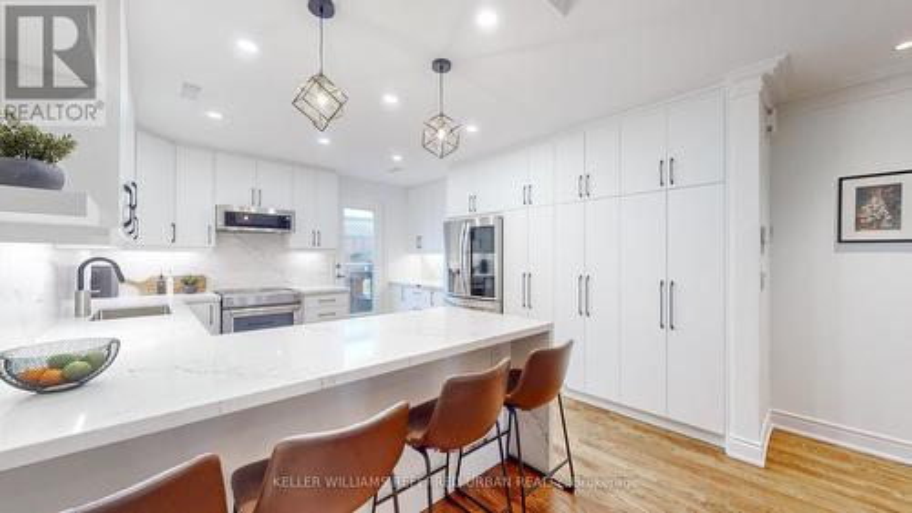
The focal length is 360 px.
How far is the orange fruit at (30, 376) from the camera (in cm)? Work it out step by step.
Edges: (18, 379), (47, 369)
Physical size ~ 7.7 cm
Size in the image = sqrt((47 - 18)**2 + (379 - 369)**2) = 31 px
Distance from the camera = focal length * physical size / size in the image = 360 * 7.7 / 31 = 89.4 cm
